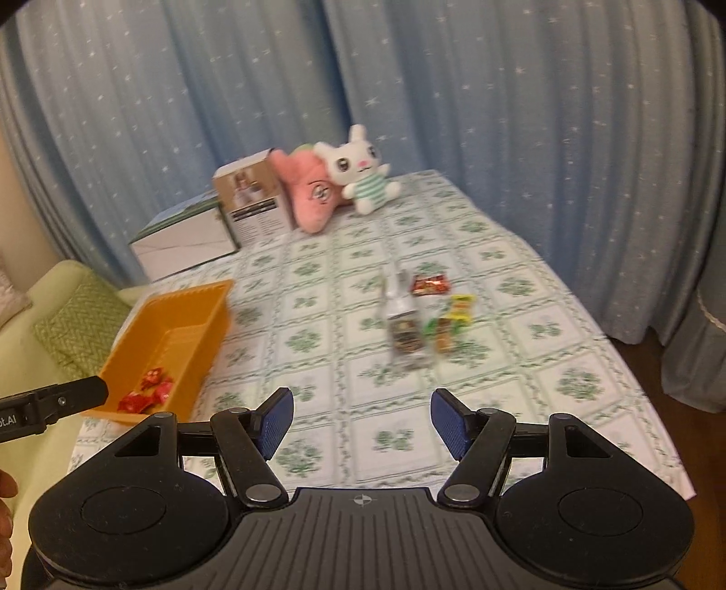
Q: Identify the one closer to the camera: the spot at <375, 254> or the tray at pixel <213, 313>. Reply in plain English.
A: Looks like the tray at pixel <213, 313>.
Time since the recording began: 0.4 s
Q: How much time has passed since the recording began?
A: 0.4 s
Q: Say the depth of the spot at <252, 360>. (in centimetres) Reply in plain English.
A: Approximately 45.7 cm.
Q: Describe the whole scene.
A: A table covered with a white cloth with a green leafy pattern stands in front of blue-grey curtains. Several small packets lie in the middle, an orange bin with red items inside is on the left, and two boxes and two plush toys sit at the back. A black gripper is in the foreground, with part of another black device and some fingers at the left edge.
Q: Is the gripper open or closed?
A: It is open.
Q: Give me the direct distance from the spot at <439, 49> to the spot at <242, 98>. (in centimetres) Reply in plain English.
A: Somewhere around 55.8 cm.
Q: How far is the tray at pixel <213, 313> located from the spot at <149, 194>? (in centimetres) Reply in plain English.
A: They're about 93.0 cm apart.
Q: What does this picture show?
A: A black two-jawed gripper faces a table with a patterned cloth, holding small packets, an orange bin, boxes and plush toys.
